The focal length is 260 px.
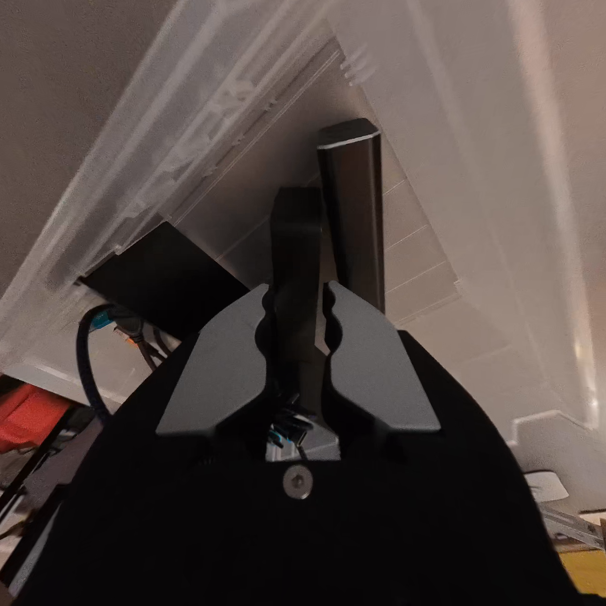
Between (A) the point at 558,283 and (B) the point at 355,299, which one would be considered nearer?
(B) the point at 355,299

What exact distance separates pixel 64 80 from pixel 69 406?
2.084 m

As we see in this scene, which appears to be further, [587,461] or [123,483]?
[587,461]

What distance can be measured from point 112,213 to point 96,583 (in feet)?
0.269

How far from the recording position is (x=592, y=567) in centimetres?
91.2

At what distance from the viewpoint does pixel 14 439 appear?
1.391 metres

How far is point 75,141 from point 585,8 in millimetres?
241

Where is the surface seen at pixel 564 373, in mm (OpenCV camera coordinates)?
(281, 76, 277)

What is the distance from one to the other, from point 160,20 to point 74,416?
6.891 ft

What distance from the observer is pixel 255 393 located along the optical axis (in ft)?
0.236

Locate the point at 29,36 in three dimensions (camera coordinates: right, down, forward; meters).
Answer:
(-0.120, -0.117, 0.113)

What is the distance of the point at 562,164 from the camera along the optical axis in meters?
0.140

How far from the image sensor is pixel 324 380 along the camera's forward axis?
0.077m

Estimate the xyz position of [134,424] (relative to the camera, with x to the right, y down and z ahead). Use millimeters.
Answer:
(-42, 31, 65)

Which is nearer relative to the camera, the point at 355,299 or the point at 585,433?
the point at 355,299

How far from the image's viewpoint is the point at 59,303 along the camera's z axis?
0.172 metres

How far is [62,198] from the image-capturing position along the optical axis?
6.17 inches

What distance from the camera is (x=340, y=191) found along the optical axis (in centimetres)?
11.4

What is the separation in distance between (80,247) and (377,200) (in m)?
0.160

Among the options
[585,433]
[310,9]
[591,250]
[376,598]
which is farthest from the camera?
[585,433]

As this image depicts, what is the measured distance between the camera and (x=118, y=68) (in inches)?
4.67

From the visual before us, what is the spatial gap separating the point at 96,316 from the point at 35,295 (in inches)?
1.75

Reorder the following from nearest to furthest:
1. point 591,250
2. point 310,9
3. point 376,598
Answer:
point 376,598 → point 310,9 → point 591,250
